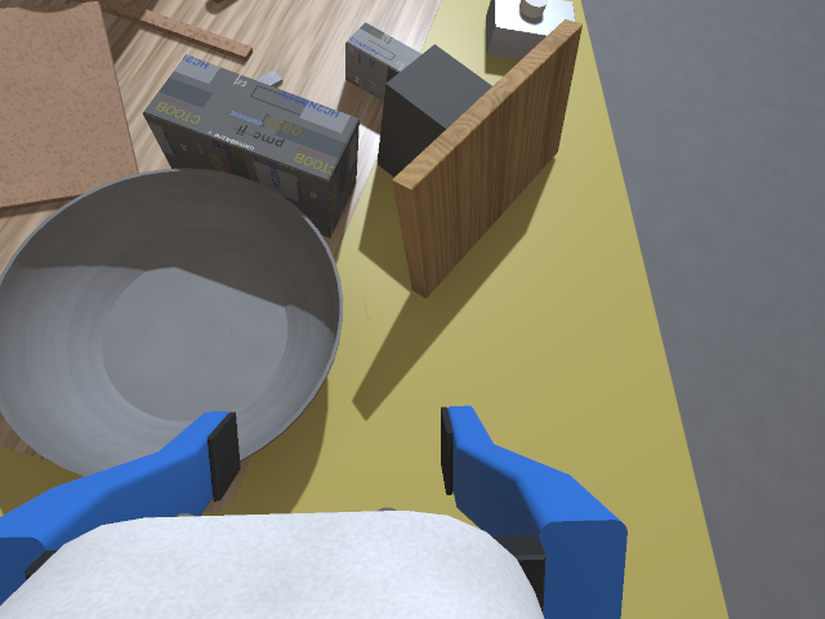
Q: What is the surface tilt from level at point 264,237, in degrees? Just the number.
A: 41
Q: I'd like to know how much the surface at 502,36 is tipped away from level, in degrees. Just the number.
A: 90
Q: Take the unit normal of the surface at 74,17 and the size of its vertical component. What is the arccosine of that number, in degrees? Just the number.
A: 15
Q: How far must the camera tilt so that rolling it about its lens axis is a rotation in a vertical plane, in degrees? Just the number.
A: 68
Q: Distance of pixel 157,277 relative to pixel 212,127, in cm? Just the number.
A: 9
